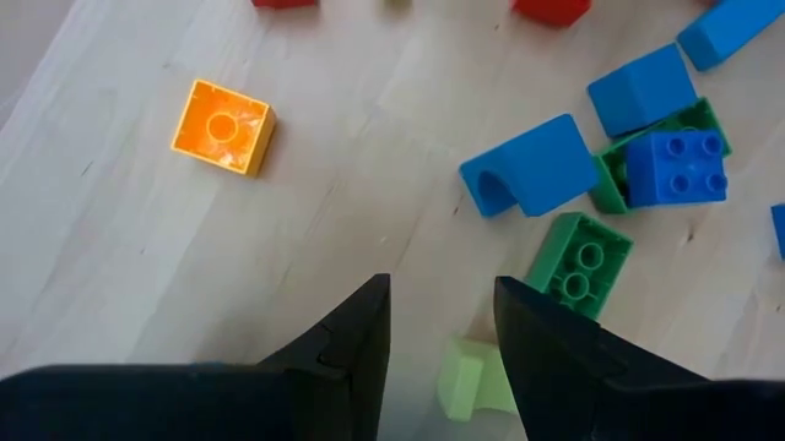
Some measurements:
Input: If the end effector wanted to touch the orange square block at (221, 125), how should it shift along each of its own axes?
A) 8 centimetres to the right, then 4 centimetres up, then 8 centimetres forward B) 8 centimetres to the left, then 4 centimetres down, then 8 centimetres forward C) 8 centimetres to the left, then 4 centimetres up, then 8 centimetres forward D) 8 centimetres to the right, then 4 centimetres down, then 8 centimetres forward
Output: C
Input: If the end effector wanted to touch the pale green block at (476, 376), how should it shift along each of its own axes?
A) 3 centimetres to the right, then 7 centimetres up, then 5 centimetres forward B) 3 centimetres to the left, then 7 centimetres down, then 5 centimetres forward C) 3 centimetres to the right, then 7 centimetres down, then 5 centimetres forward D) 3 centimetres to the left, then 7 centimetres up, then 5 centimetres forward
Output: C
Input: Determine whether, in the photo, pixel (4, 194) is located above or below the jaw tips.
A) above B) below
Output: A
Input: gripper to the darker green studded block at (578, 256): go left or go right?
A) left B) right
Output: B
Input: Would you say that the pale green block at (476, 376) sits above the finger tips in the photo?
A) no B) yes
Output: A
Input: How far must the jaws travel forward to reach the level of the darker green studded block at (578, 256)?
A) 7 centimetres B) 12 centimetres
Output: A
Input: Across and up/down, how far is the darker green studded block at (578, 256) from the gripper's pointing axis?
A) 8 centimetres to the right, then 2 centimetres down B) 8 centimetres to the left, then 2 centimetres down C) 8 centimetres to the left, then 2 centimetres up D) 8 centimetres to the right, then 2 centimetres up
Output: A
